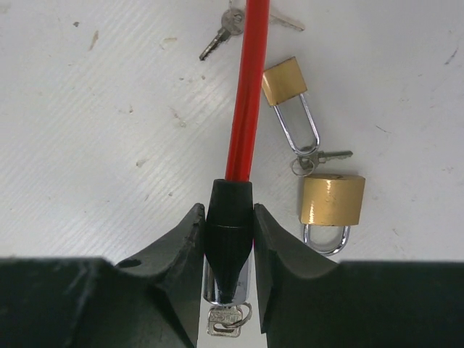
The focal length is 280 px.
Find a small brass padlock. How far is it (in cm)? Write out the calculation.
Location: (332, 196)
Edges: (300, 211), (359, 217)
Size in the image = √((359 − 300)² + (217 − 211)²) = 59 px
Real size ≈ 4.7 cm
Depth = focal length × real size ÷ size in the image = 280 × 4.7 ÷ 59 = 22.3 cm
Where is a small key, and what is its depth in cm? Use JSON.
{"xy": [233, 21], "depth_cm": 20.2}
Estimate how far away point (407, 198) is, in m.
0.233
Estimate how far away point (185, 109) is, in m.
0.220
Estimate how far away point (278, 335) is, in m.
0.077
